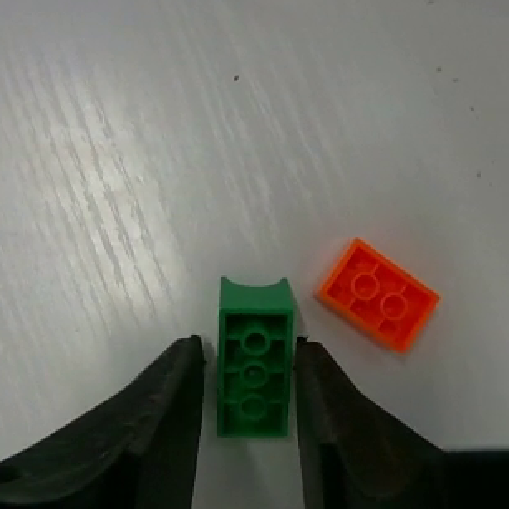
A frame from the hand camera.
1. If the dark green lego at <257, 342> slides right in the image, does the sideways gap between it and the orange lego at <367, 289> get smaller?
yes
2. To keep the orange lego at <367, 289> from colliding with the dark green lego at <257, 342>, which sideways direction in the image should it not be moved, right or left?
left
